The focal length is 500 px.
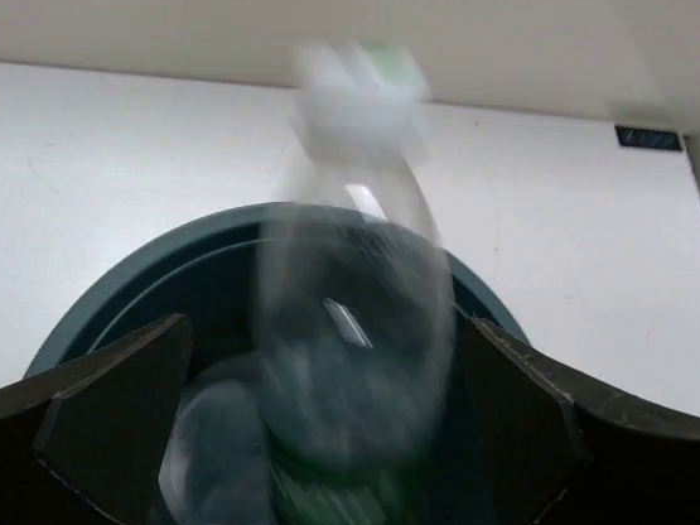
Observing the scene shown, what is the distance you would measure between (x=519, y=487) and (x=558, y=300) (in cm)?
47.3

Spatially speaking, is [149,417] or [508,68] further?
[508,68]

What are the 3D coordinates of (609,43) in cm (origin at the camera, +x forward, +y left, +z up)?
(52.3, -27.3, 23.0)

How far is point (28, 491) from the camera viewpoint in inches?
2.87

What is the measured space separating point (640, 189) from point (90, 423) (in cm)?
67.8

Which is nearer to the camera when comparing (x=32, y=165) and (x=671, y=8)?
(x=32, y=165)

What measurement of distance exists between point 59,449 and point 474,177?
1.714 feet

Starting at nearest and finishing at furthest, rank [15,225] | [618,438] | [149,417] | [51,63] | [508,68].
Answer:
[618,438]
[149,417]
[15,225]
[51,63]
[508,68]

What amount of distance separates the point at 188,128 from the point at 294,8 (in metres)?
0.149

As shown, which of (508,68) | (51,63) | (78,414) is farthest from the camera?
(508,68)

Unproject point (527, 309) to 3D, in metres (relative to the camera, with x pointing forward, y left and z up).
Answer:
(0.522, -0.187, -0.050)

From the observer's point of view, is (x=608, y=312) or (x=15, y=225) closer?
(x=15, y=225)

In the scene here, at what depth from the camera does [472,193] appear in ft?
1.789

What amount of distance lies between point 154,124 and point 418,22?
0.890ft

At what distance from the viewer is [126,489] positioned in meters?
0.106

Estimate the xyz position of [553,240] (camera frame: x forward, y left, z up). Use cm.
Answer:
(55.7, -22.8, 2.5)

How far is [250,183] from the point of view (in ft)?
1.565

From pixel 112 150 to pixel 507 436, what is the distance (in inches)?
17.55

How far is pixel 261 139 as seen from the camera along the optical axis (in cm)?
49.4

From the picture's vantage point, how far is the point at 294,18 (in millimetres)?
468

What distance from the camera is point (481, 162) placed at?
56.2 cm

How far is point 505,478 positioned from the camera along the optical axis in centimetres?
11.2

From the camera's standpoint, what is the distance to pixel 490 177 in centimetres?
55.9
